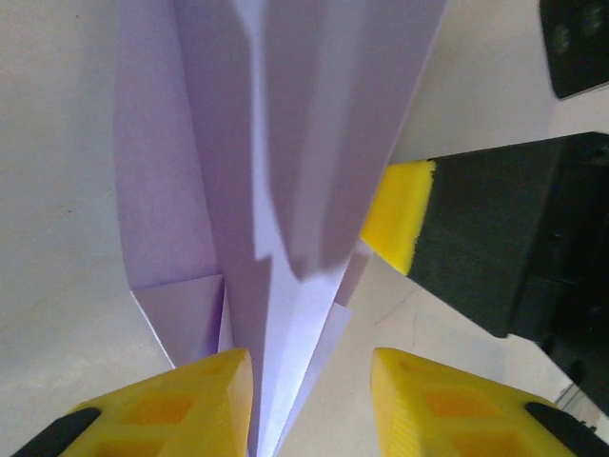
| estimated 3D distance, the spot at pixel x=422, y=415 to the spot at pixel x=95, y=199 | 93 mm. |
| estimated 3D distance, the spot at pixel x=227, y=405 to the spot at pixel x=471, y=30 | 207 mm. |
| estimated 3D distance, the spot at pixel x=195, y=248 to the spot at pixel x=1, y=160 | 53 mm. |
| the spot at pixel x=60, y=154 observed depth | 93 mm. |
